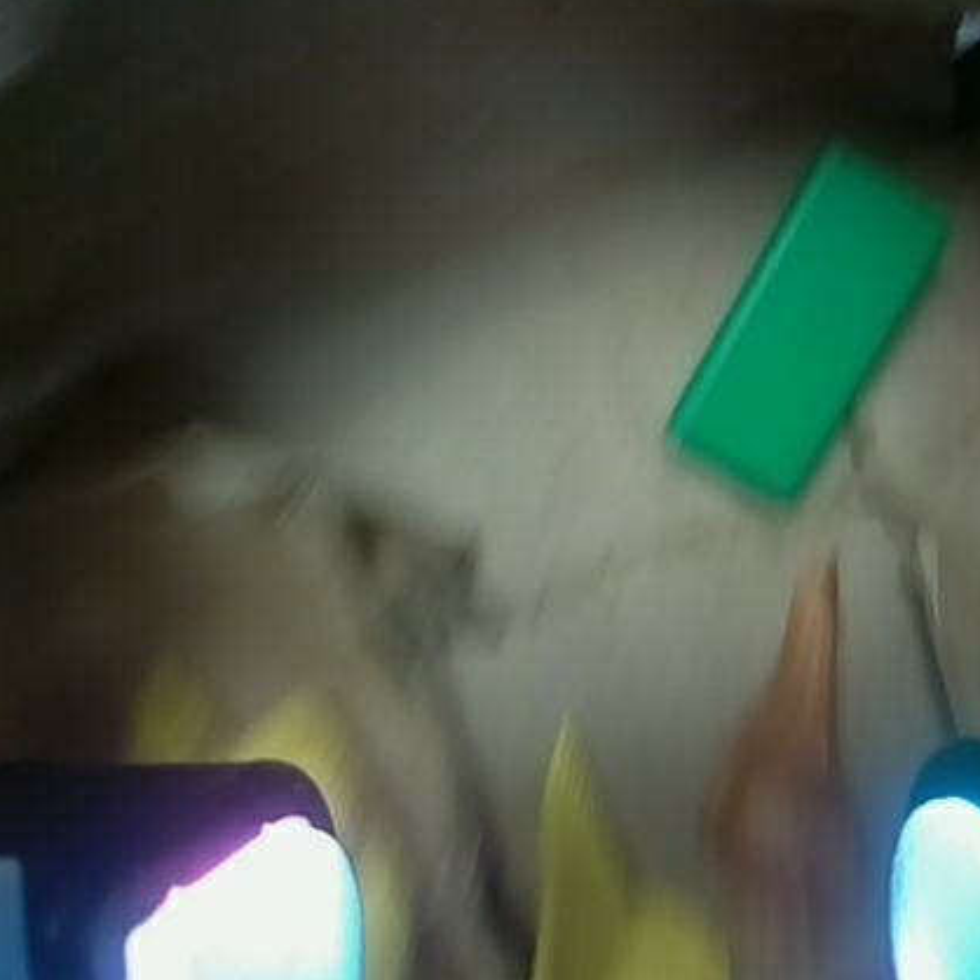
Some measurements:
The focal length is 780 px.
<question>how long is the green block
(Unit: inches)</question>
<answer>2.8</answer>
<question>Hey, how wide's the green block in inches?</question>
<answer>1.3</answer>
